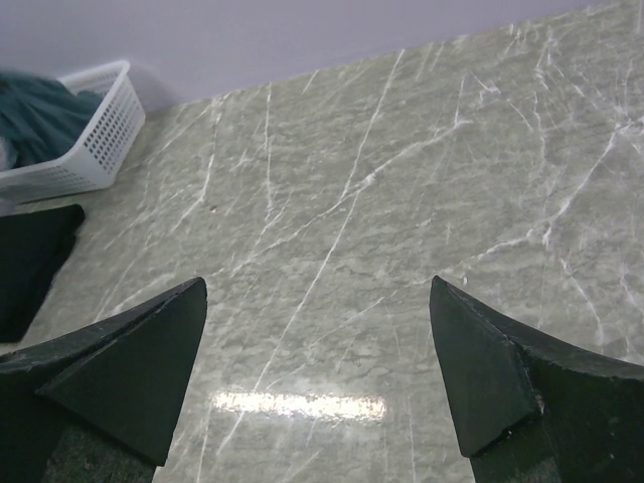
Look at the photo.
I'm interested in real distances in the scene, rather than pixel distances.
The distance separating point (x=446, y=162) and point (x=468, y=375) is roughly 41 cm.
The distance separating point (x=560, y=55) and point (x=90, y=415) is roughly 63 cm.
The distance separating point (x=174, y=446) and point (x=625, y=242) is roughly 48 cm.
